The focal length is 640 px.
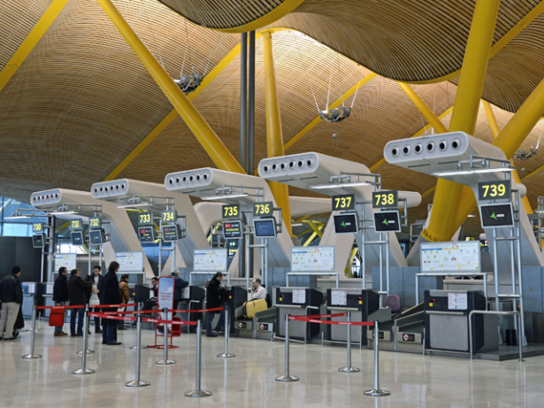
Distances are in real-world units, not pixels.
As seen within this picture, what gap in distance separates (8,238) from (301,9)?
46.3 ft

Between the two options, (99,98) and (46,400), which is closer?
(46,400)

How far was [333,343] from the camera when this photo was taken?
13.2 meters

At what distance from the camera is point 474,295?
35.8ft

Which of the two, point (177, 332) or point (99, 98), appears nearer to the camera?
point (177, 332)

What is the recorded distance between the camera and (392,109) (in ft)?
122

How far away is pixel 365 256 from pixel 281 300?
10.4 feet

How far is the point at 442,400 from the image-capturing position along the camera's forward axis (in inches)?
278

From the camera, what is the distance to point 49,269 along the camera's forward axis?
21.2 meters

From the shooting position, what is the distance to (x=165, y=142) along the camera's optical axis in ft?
112

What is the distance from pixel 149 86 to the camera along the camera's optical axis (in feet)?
95.5

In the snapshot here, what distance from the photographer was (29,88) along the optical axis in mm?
26393

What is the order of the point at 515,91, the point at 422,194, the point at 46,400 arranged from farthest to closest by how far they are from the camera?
the point at 422,194
the point at 515,91
the point at 46,400

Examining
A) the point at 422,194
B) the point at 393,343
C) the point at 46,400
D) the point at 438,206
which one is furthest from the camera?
the point at 422,194

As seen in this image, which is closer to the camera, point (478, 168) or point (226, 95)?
point (478, 168)

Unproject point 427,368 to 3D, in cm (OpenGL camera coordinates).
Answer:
(237, -250, -969)

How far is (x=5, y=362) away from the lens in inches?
412

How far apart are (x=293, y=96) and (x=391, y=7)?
14323 mm

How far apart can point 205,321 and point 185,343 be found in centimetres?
263

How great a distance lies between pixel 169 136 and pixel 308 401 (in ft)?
91.1

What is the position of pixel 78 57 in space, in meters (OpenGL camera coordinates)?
(-7.66, 5.81, -25.69)

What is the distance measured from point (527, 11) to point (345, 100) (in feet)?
53.9

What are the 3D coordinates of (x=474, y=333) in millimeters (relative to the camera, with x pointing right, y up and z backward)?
(3440, -2194, -10780)
